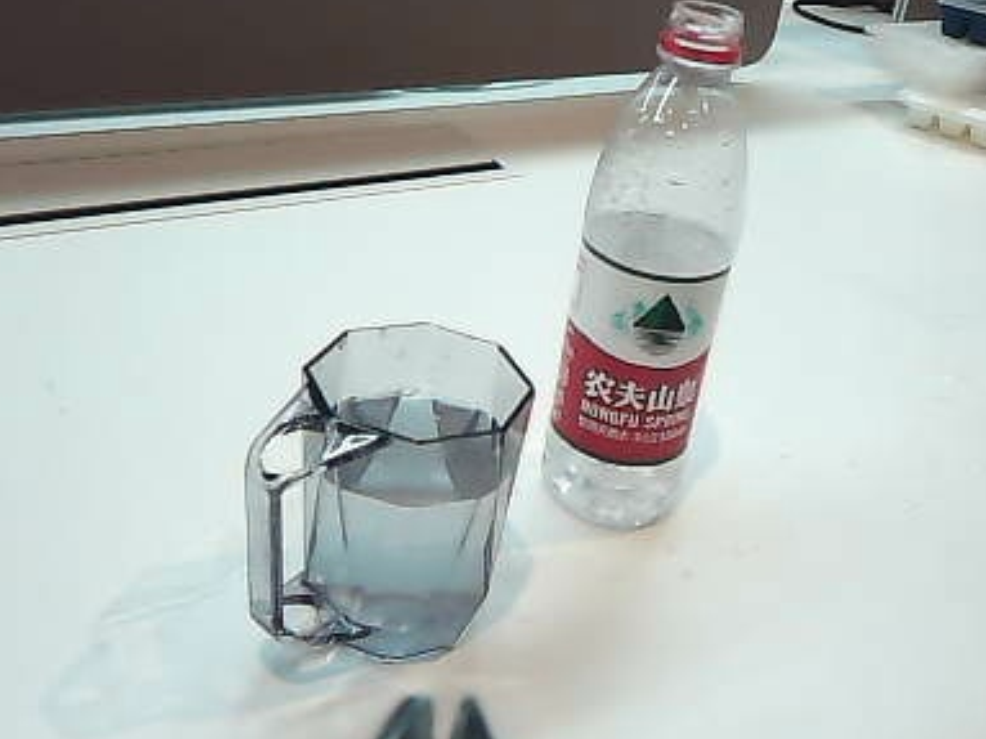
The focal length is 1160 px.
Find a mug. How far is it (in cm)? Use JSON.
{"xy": [384, 490], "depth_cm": 39.4}
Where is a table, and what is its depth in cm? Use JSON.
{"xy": [946, 431], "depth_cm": 64.4}
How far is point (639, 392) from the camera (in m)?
0.49
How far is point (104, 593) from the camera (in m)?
0.45
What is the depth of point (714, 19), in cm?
44.7
